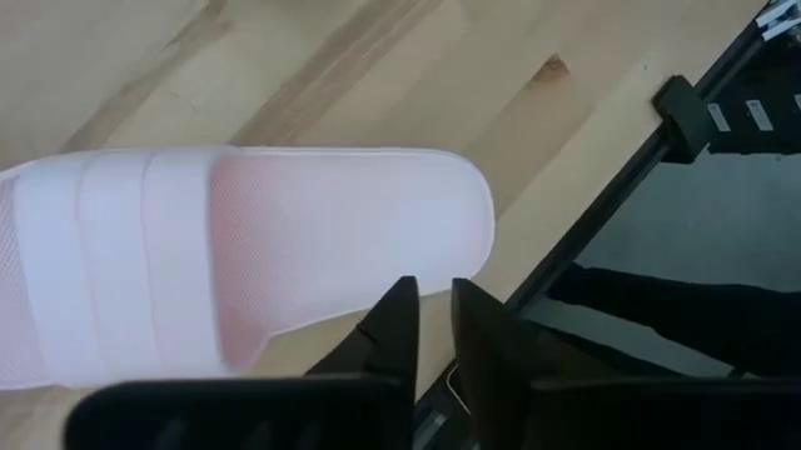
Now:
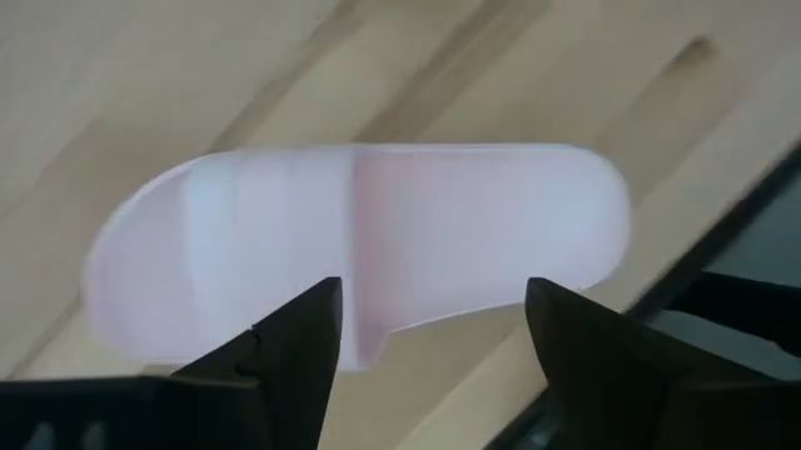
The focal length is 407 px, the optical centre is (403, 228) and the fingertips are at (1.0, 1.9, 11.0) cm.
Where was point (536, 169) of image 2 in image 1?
[410, 171]
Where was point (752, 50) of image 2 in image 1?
[596, 72]
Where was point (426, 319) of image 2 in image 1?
[310, 320]
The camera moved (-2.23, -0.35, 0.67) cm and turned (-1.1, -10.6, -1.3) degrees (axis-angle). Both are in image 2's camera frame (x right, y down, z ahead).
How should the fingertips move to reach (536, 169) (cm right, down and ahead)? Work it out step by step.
Same point in image 1: (410, 171)
Lens distortion: small
Corrected for the turn = (410, 171) rotated by (1.1, 10.6, 1.3) degrees = (488, 163)
Parallax in x = 488 - 536 = -48 px
Pixels from centre = 488 - 403 = 85 px
Depth = (focal length × move right - pixels from centre × move ahead) / parallax = (407 × (-2.23) - 85 × 0.67) / (-48) = (-907.61 - 56.95) / (-48) = -964.56 / (-48) = 20.1 cm
Right of the camera = (x - centre x) × depth / focal length = (536 - 403) × 20.1 / 407 = 6.6 cm
Down from the camera = (y - centre y) × depth / focal length = (169 - 228) × 20.1 / 407 = -2.9 cm
Offset = (right, down, depth) - fingertips = (6.6, -2.9, 20.1) - (1.0, 1.9, 11.0) = (5.6, -4.8, 9.1) cm
Between the fingers? no
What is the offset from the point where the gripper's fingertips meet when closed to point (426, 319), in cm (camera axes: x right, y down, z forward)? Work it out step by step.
Same point in image 1: (310, 320)
Lens distortion: small
Corrected for the turn = (310, 320) rotated by (1.1, 10.6, 1.3) degrees = (385, 308)
Parallax in x = 385 - 426 = -41 px
Pixels from centre = 385 - 403 = -18 px
Depth = (focal length × move right - pixels from centre × move ahead) / parallax = (407 × (-2.23) - (-18) × 0.67) / (-41) = (-907.61 - (-12.06)) / (-41) = -895.55 / (-41) = 21.8 cm
Right of the camera = (x - centre x) × depth / focal length = (426 - 403) × 21.8 / 407 = 1.2 cm
Down from the camera = (y - centre y) × depth / focal length = (319 - 228) × 21.8 / 407 = 4.9 cm
Offset = (right, down, depth) - fingertips = (1.2, 4.9, 21.8) - (1.0, 1.9, 11.0) = (0.2, 3.0, 10.8) cm
Between the fingers? no
